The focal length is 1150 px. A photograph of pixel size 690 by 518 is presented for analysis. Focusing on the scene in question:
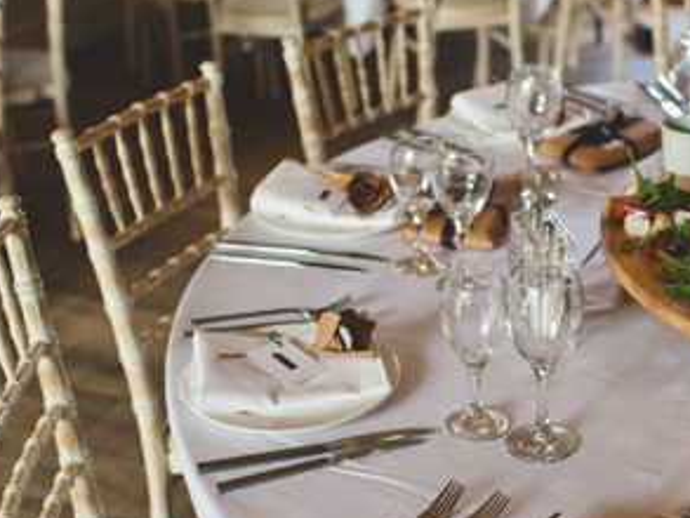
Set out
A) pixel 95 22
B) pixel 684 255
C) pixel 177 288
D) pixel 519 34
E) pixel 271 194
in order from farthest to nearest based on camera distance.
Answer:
pixel 95 22
pixel 519 34
pixel 177 288
pixel 271 194
pixel 684 255

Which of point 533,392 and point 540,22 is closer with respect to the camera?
point 533,392

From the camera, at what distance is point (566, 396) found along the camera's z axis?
1.35m

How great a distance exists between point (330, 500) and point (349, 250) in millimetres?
606

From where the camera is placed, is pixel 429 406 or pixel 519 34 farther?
pixel 519 34

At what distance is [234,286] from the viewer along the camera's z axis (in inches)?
64.5

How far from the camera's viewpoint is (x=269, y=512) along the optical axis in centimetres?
117

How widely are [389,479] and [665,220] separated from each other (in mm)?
569

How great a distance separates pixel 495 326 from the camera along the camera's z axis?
4.03 feet

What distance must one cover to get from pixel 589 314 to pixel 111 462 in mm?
1380

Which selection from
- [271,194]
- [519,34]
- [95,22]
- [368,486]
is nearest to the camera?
[368,486]

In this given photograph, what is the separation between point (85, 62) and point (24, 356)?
4049 millimetres

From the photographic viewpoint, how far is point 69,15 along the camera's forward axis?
17.9 ft

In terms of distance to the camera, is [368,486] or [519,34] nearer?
[368,486]

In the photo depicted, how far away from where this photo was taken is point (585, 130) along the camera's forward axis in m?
1.97

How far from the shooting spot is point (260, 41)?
479cm

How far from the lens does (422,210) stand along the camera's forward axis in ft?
5.55

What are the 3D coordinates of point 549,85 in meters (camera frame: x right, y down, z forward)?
(0.34, -0.28, 1.87)

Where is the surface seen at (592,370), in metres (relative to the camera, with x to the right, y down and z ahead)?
(0.30, 0.14, 1.40)

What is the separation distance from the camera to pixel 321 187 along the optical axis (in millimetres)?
1856

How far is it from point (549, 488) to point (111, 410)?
1.75 meters

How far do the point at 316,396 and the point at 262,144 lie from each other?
3055 millimetres

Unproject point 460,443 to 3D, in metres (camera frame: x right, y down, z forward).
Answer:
(0.13, 0.21, 1.26)
